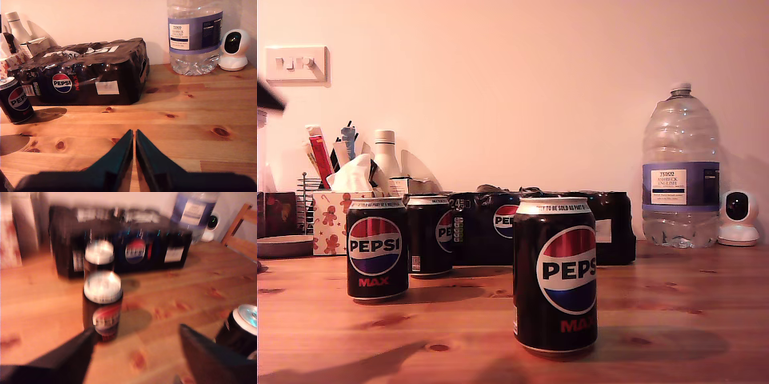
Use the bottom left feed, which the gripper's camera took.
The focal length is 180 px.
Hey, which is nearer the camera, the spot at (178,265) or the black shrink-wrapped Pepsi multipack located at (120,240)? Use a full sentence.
Between the spot at (178,265) and the black shrink-wrapped Pepsi multipack located at (120,240), the one closer to the camera is the black shrink-wrapped Pepsi multipack located at (120,240).
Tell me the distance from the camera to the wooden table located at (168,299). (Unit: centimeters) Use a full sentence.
The range from the camera to the wooden table located at (168,299) is 46.1cm.
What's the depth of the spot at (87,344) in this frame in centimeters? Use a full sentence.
In camera coordinates, the spot at (87,344) has a depth of 11.4cm.
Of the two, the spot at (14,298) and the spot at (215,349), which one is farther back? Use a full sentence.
When the spot at (14,298) and the spot at (215,349) are compared by camera distance, the farther is the spot at (14,298).
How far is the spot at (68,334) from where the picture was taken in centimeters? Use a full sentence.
The camera is separated from the spot at (68,334) by 33.7cm.
